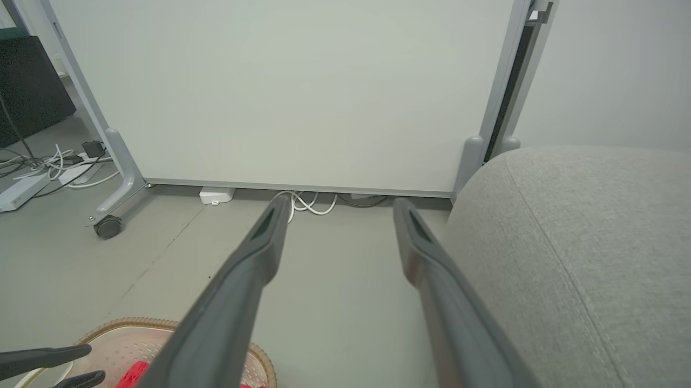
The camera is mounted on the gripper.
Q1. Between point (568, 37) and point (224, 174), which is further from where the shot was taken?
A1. Looks like point (224, 174).

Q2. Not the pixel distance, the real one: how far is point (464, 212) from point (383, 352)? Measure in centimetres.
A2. Roughly 29.3 cm in a straight line.

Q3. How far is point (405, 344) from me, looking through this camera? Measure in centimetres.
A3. Estimated at 47.6 cm.

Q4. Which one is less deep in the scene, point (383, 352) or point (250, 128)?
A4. Closer: point (383, 352)

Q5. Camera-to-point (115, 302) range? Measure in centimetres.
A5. It's roughly 55.3 cm from the lens.

